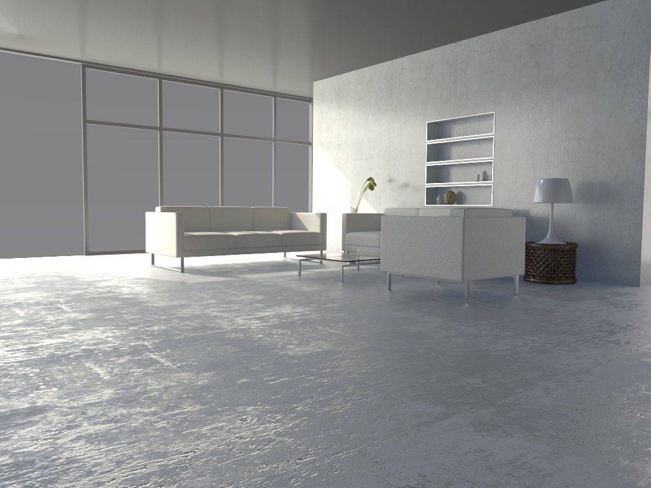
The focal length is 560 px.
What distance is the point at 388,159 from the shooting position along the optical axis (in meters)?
7.13

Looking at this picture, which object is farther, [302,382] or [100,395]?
[302,382]

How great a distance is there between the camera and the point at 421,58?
6661 mm

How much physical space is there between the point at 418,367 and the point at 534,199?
3.26m

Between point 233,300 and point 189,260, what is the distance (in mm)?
3155

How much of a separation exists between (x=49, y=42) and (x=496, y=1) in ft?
15.9

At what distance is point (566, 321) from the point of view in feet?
10.8

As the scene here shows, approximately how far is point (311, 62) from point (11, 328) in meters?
5.25

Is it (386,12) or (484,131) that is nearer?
(386,12)

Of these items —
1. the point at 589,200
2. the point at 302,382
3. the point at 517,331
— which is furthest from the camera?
the point at 589,200

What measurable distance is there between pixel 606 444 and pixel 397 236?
2796 millimetres

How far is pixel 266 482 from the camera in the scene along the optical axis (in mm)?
1324

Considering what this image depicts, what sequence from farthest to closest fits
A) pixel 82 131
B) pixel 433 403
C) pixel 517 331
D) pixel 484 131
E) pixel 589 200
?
pixel 82 131, pixel 484 131, pixel 589 200, pixel 517 331, pixel 433 403

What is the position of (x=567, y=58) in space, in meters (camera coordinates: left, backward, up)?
(-2.26, -5.27, 1.73)

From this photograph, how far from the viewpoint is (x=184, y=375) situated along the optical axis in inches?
85.3

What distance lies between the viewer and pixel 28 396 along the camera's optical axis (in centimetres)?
191

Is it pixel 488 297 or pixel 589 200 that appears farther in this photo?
pixel 589 200

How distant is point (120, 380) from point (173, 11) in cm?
429

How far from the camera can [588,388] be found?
2.04m

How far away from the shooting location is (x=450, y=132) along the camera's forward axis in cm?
663

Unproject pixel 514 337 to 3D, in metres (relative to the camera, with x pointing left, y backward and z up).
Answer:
(-0.96, -2.85, -0.47)

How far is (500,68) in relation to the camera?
583 centimetres

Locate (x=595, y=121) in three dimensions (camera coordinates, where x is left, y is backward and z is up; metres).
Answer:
(-2.43, -5.09, 1.11)
